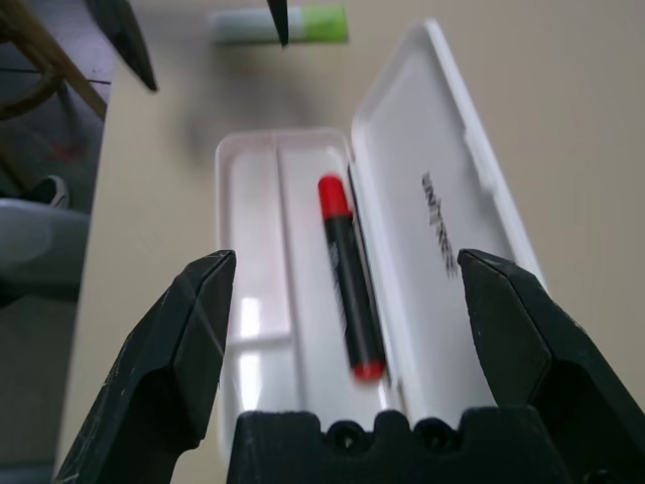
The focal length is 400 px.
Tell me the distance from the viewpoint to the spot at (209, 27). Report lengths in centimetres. Approx. 31.8 centimetres.
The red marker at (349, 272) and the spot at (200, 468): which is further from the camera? The red marker at (349, 272).
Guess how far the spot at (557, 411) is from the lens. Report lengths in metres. Approx. 0.080 metres.
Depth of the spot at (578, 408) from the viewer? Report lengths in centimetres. Approx. 7.5 centimetres.
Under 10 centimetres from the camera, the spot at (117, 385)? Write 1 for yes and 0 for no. 1
